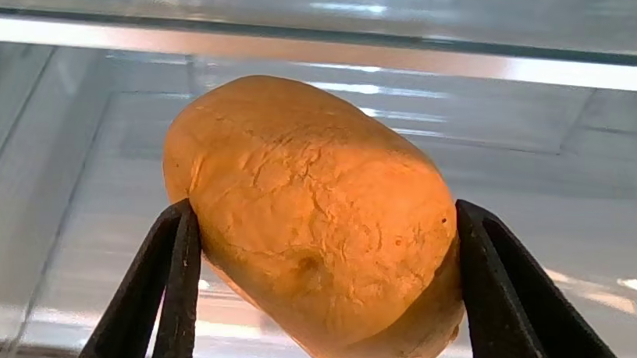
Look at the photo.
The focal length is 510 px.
1. What does the potato measure across, in cm?
around 5.1cm
2. If you measured the potato with a tape, what would you get along its longest side, in cm?
around 8.3cm
